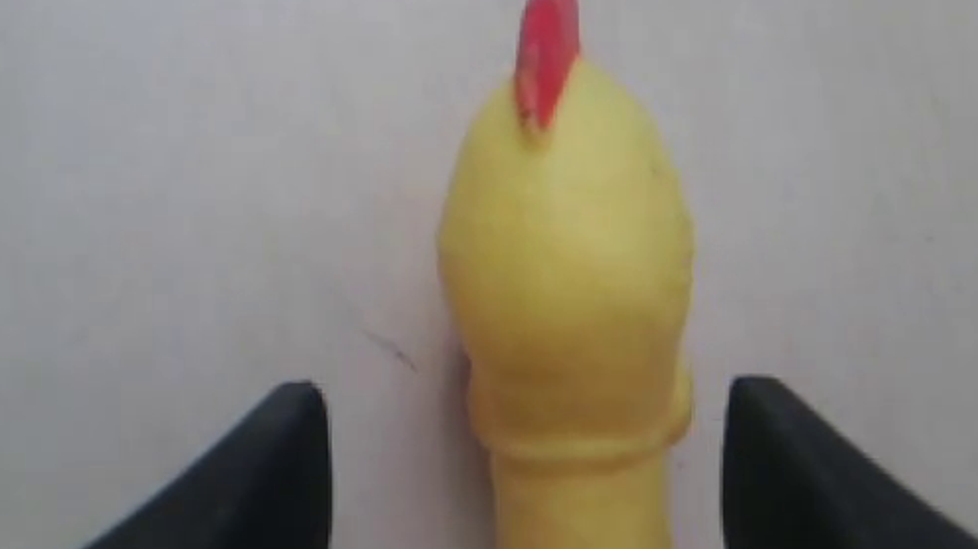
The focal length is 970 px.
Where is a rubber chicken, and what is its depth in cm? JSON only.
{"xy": [568, 230], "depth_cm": 12.5}
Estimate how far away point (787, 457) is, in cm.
9.4
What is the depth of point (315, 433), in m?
0.11
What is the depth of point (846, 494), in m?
0.09
